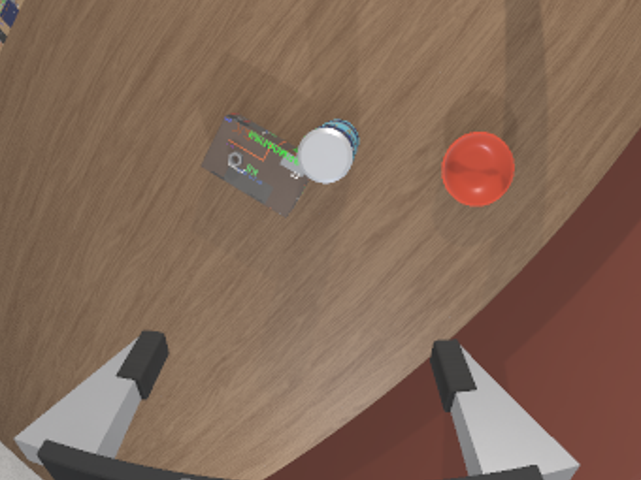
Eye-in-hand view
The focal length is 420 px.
> After a 0.24 metres push forward along its pointing axis, is the end effector still shy of the bowl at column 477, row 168?
A. Yes B. No
A
> Camera distance of the box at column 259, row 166?
A. 0.229 metres B. 0.157 metres C. 0.489 metres D. 0.335 metres
C
> What is the projected distance from the fingertips to the can along the approach direction?
A. 1.514 metres B. 0.854 metres C. 0.272 metres D. 0.482 metres
C
> If you want to line up with the bowl, is it a left or a right move?
A. right B. left
A
> left/right distance from the fingertips to the box
A. left: 0.074 metres B. right: 0.074 metres
A
> Is the point at column 259, row 185 inside 0.6 metres of the manipulator's finger tips?
A. Yes B. No
A
